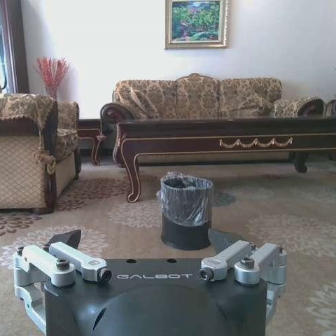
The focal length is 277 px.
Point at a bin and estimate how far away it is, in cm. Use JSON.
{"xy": [186, 211], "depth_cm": 109.6}
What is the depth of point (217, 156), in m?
2.850
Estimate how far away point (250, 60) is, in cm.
351.7
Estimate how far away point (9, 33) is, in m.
3.058
